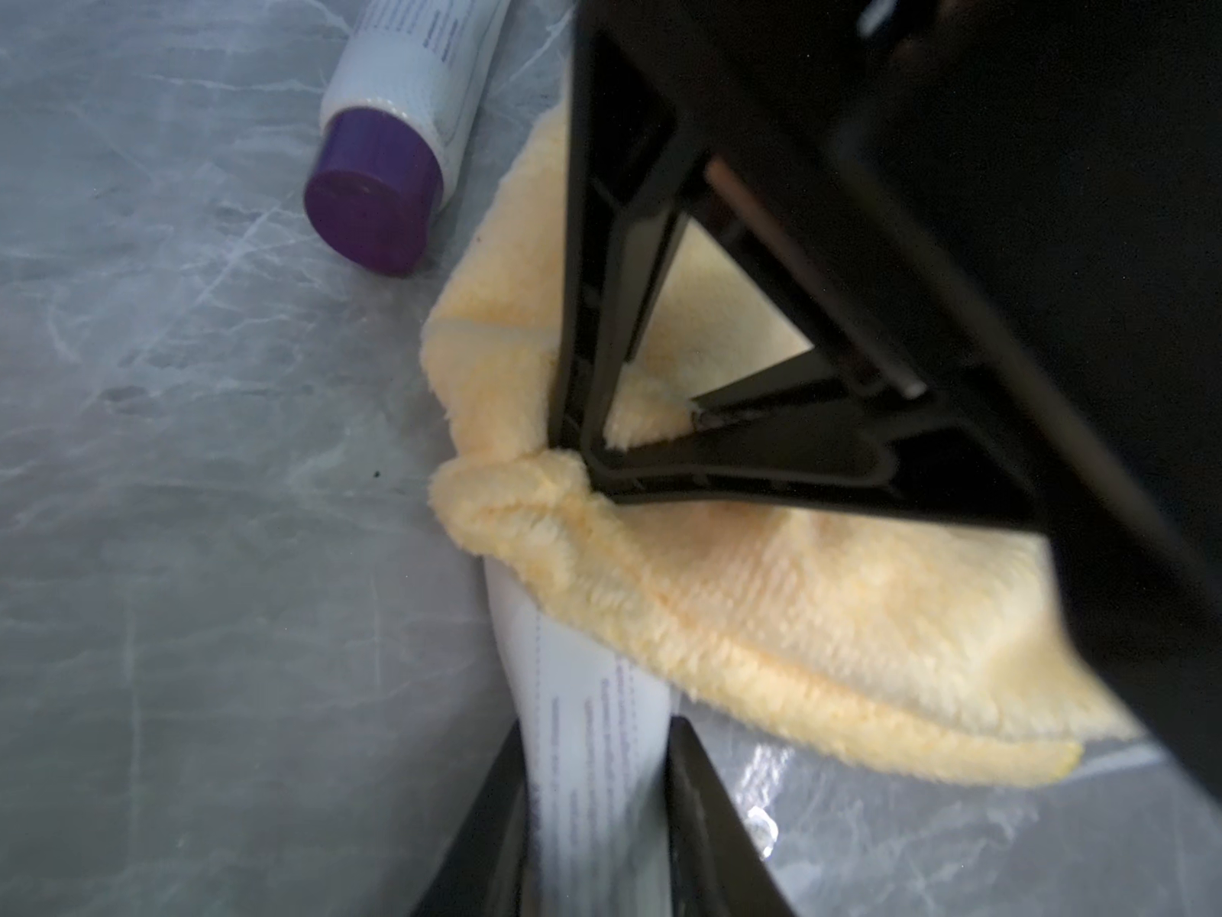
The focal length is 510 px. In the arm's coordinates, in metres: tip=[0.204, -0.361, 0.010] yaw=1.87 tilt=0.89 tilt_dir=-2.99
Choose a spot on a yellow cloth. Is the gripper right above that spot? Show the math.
Yellow cloth: at (800, 620)
Spot straight below the gripper: (608, 741)
Offset right in the image ≈ 0.026 m
Offset up in the image ≈ 0.018 m
Image right, in the arm's axes = (cos(yaw), sin(yaw)) = (cos(1.87), sin(1.87)) = (-0.295, 0.956)
Image up, in the arm's axes = (-sin(yaw), cos(yaw)) = (-0.956, -0.295)
Move = offset right * image right + offset up * image up = 0.026 * (-0.295, 0.956) + 0.018 * (-0.956, -0.295) = (-0.025, 0.020) m
New position = tip + move = (0.204, -0.361) + (-0.025, 0.020) = (0.179, -0.341) m
Length of the move = sqrt((-0.025)^2 + 0.020^2) = 0.032 m
Lined up (within 0.02 m)? 0.032 >= 0.02, so no
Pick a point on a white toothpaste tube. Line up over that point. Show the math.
White toothpaste tube: at (576, 682)
Spot straight below the gripper: (608, 741)
Offset right in the image ≈ -0.008 m
Offset up in the image ≈ 0.010 m
Image right, in the arm's axes = (cos(yaw), sin(yaw)) = (cos(1.87), sin(1.87)) = (-0.295, 0.956)
Image up, in the arm's axes = (-sin(yaw), cos(yaw)) = (-0.956, -0.295)
Move = offset right * image right + offset up * image up = -0.008 * (-0.295, 0.956) + 0.010 * (-0.956, -0.295) = (-0.007, -0.011) m
New position = tip + move = (0.204, -0.361) + (-0.007, -0.011) = (0.197, -0.372) m
Length of the move = sqrt((-0.007)^2 + (-0.011)^2) = 0.013 m
Already lined up (within 0.02 m)? 0.013 < 0.02, so yes
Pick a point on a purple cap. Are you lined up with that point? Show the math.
Purple cap: at (377, 189)
Spot straight below the gripper: (608, 741)
Offset right in the image ≈ -0.053 m
Offset up in the image ≈ 0.099 m
Image right, in the arm's axes = (cos(yaw), sin(yaw)) = (cos(1.87), sin(1.87)) = (-0.295, 0.956)
Image up, in the arm's axes = (-sin(yaw), cos(yaw)) = (-0.956, -0.295)
Move = offset right * image right + offset up * image up = -0.053 * (-0.295, 0.956) + 0.099 * (-0.956, -0.295) = (-0.079, -0.080) m
New position = tip + move = (0.204, -0.361) + (-0.079, -0.080) = (0.125, -0.441) m
Length of the move = sqrt((-0.079)^2 + (-0.080)^2) = 0.112 m
Lined up (within 0.02 m)? 0.112 >= 0.02, so no
